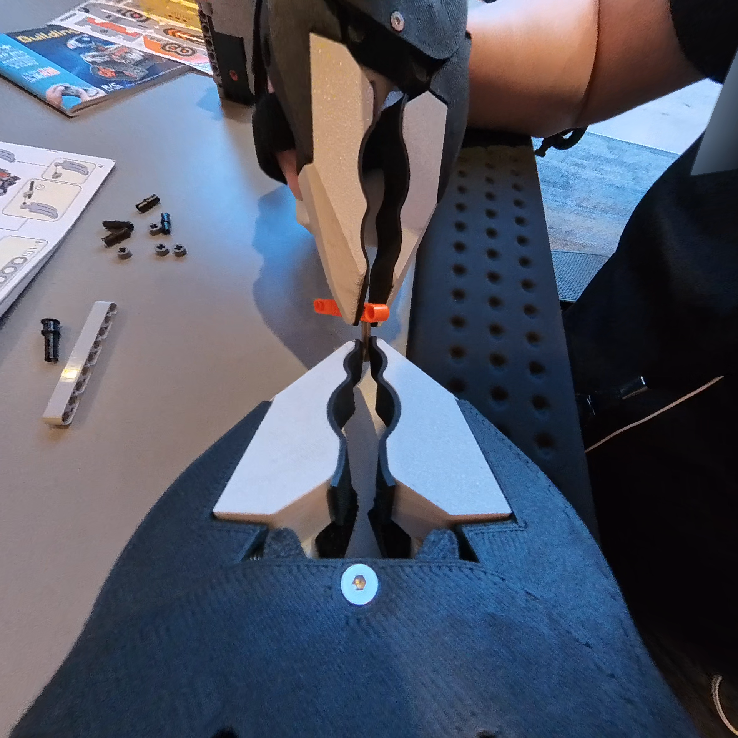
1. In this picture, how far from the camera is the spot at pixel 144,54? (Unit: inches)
around 12 in
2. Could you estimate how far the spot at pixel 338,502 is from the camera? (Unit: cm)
around 7 cm
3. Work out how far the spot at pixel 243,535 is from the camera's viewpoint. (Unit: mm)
around 61 mm
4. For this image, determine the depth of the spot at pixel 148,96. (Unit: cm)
around 27 cm
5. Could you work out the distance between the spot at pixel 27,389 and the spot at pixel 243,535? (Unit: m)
around 0.18 m
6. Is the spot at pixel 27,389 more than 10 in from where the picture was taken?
no
